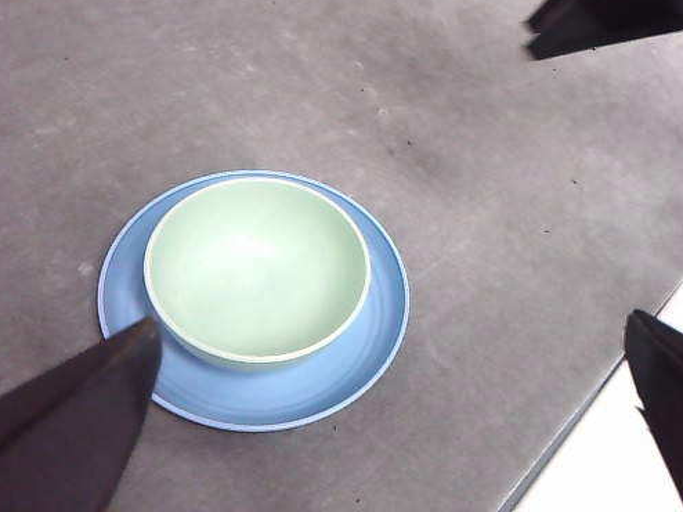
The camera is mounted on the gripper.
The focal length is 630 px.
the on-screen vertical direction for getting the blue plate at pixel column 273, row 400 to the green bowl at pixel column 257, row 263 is up
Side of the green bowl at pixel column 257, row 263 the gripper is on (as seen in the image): right
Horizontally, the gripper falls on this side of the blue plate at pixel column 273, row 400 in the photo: right
